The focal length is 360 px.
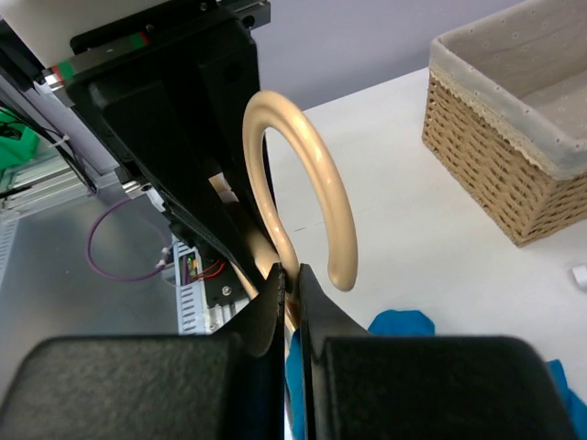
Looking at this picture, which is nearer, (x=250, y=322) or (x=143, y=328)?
(x=250, y=322)

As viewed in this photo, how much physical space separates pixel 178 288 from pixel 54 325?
0.213m

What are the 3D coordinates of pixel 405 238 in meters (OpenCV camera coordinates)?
(0.158, 0.022, 0.522)

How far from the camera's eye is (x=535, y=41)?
0.523 metres

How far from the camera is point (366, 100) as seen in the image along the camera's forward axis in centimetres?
71.4

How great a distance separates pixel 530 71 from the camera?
0.561 meters

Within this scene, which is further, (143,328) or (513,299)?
(143,328)

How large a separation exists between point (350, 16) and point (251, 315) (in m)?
0.700

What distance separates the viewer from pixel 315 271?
1.718 ft

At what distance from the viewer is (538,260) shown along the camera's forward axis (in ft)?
1.514

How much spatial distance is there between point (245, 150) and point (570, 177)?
1.248ft

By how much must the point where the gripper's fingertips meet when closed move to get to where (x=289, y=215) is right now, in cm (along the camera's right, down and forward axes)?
(-1.1, -3.3, 44.3)

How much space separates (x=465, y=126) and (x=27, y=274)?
77.1 cm

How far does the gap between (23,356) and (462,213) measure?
701 mm

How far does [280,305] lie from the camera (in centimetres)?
9.9

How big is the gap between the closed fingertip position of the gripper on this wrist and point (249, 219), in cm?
4.0

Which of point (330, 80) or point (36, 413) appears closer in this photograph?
point (36, 413)

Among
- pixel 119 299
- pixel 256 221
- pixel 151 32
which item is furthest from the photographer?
pixel 119 299

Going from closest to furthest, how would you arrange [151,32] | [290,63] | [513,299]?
[151,32], [513,299], [290,63]

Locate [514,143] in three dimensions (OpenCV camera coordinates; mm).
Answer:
(245, -91, 403)

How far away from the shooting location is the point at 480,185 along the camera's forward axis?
506 mm

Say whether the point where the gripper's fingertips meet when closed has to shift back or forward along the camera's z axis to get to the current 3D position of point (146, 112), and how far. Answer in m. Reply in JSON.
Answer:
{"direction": "back", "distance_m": 0.036}

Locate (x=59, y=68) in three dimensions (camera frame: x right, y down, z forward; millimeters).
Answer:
(-72, -47, 107)

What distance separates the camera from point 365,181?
0.598 m

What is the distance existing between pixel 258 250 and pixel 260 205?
3.3cm

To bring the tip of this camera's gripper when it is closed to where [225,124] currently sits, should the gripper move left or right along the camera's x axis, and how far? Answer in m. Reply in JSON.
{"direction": "left", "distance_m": 0.025}

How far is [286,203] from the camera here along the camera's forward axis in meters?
0.608
